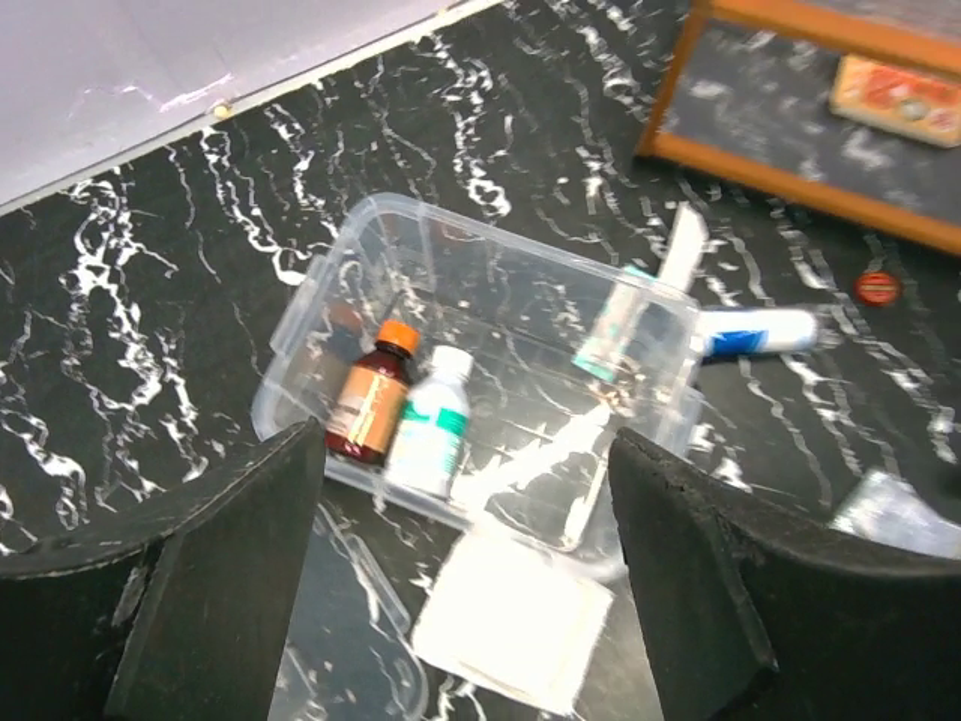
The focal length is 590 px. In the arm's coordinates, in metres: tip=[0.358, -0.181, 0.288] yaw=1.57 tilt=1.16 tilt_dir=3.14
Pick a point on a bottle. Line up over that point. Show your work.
Bottle: at (362, 424)
Spot straight below the gripper: (472, 503)
Gap right in the picture ≈ -0.071 m
Gap up in the picture ≈ 0.048 m
Picture right, in the arm's axes = (cos(yaw), sin(yaw)) = (cos(1.57), sin(1.57)) = (0.001, 1.000)
Picture up, in the arm's axes = (-sin(yaw), cos(yaw)) = (-1.000, 0.001)
Move = gap right · picture right + gap up · picture up = -0.071 · (0.001, 1.000) + 0.048 · (-1.000, 0.001) = (-0.048, -0.071) m
Target = tip + move = (0.358, -0.181) + (-0.048, -0.071) = (0.310, -0.252) m
Distance to move = √((-0.048)² + (-0.071)²) = 0.086 m
Lined up before moving (within 0.02 m)? 0.086 ≥ 0.02, so no
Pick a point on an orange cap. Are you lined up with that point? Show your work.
Orange cap: at (395, 331)
Spot straight below the gripper: (472, 503)
Gap right in the picture ≈ -0.053 m
Gap up in the picture ≈ 0.116 m
Picture right, in the arm's axes = (cos(yaw), sin(yaw)) = (cos(1.57), sin(1.57)) = (0.001, 1.000)
Picture up, in the arm's axes = (-sin(yaw), cos(yaw)) = (-1.000, 0.001)
Move = gap right · picture right + gap up · picture up = -0.053 · (0.001, 1.000) + 0.116 · (-1.000, 0.001) = (-0.116, -0.053) m
Target = tip + move = (0.358, -0.181) + (-0.116, -0.053) = (0.242, -0.234) m
Distance to move = √((-0.116)² + (-0.053)²) = 0.128 m
Lined up (within 0.02 m)? 0.128 ≥ 0.02, so no
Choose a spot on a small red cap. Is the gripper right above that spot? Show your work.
Small red cap: at (879, 289)
Spot straight below the gripper: (472, 503)
Gap right in the picture ≈ 0.311 m
Gap up in the picture ≈ 0.158 m
Picture right, in the arm's axes = (cos(yaw), sin(yaw)) = (cos(1.57), sin(1.57)) = (0.001, 1.000)
Picture up, in the arm's axes = (-sin(yaw), cos(yaw)) = (-1.000, 0.001)
Move = gap right · picture right + gap up · picture up = 0.311 · (0.001, 1.000) + 0.158 · (-1.000, 0.001) = (-0.158, 0.311) m
Target = tip + move = (0.358, -0.181) + (-0.158, 0.311) = (0.200, 0.130) m
Distance to move = √((-0.158)² + 0.311²) = 0.349 m
Lined up (within 0.02 m)? 0.349 ≥ 0.02, so no
